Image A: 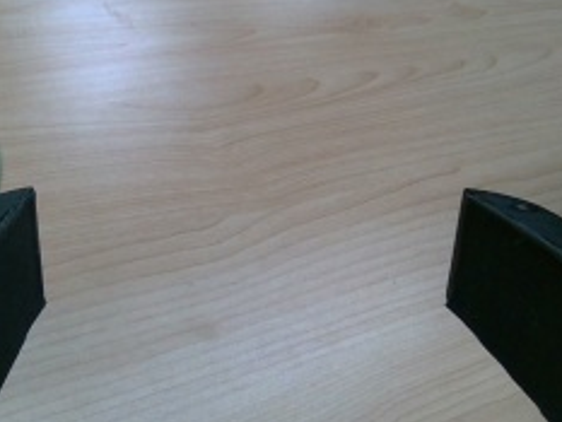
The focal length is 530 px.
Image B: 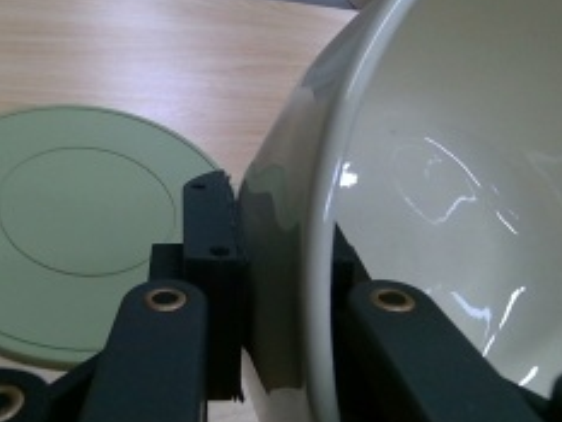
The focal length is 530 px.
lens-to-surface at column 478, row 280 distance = 172 mm.
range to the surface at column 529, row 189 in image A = 342 mm.
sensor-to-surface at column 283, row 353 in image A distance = 227 mm.
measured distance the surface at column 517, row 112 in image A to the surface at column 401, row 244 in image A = 174 mm.
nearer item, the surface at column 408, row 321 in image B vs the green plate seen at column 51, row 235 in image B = The surface at column 408, row 321 in image B.
